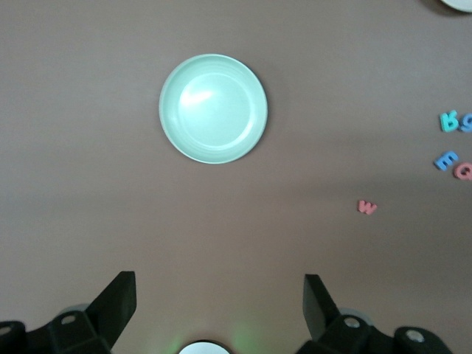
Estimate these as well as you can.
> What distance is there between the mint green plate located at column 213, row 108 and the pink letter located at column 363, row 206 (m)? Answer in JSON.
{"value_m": 0.366}
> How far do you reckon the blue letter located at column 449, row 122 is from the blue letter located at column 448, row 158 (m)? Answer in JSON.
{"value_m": 0.070}
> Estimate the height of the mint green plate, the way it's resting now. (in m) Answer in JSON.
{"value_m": 0.022}
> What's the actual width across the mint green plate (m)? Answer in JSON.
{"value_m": 0.202}
